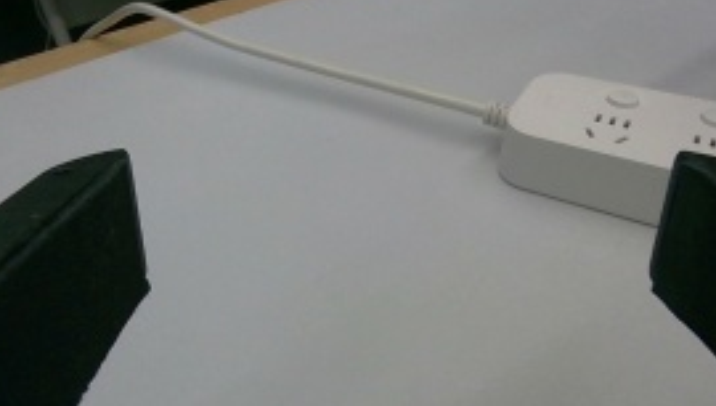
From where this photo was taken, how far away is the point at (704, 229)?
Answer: 75mm
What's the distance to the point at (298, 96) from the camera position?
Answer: 377mm
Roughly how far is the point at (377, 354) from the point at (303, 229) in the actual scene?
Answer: 81mm
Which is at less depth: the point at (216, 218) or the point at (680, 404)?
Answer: the point at (680, 404)
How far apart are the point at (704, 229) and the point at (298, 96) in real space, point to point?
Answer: 322mm
